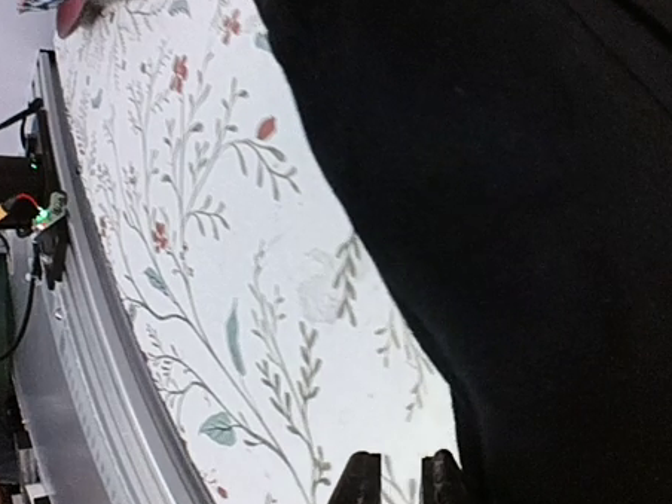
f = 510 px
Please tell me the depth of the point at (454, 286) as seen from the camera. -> 0.115 metres
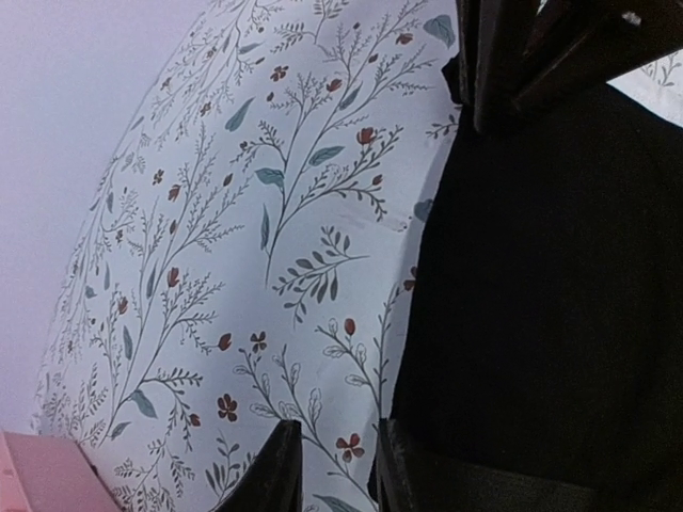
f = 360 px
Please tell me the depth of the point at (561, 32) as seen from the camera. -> 0.078 metres
